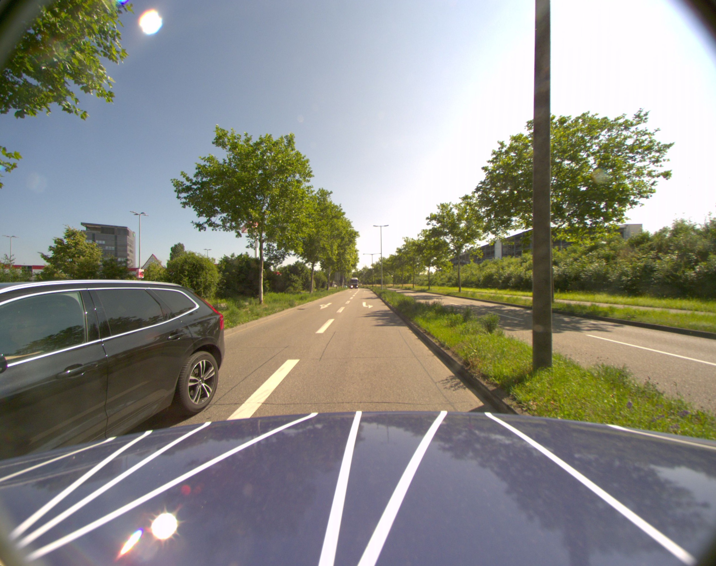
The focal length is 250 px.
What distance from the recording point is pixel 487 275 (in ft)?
152

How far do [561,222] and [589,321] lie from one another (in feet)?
20.9

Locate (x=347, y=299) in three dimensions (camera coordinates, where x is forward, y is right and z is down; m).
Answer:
(25.88, -1.24, 1.40)

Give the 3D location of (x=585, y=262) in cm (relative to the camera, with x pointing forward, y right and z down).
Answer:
(2809, 2526, -260)

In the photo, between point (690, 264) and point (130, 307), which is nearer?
point (130, 307)

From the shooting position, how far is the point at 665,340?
24.3 ft

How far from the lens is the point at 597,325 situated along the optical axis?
9.67 meters

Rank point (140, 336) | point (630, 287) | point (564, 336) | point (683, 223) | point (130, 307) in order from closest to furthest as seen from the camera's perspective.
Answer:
point (130, 307), point (140, 336), point (564, 336), point (630, 287), point (683, 223)

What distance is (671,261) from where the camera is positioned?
1826 centimetres

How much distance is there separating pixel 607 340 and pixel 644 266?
2120 centimetres

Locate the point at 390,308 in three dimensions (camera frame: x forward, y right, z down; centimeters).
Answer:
(1600, 196, 141)

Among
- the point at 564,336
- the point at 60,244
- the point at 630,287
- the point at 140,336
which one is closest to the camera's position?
the point at 140,336

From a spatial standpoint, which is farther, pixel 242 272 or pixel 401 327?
pixel 242 272

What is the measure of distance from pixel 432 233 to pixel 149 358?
30674 millimetres

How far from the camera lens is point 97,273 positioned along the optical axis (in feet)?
42.8

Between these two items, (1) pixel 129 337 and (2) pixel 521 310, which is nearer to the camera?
(1) pixel 129 337

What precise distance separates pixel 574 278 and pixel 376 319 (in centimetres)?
2742

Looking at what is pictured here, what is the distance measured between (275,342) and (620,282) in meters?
29.5

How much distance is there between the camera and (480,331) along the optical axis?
20.7 ft

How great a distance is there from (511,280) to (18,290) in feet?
155

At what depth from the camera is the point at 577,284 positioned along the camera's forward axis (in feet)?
85.5

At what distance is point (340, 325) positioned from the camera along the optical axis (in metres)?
10.1

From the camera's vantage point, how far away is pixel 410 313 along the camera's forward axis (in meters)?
10.7
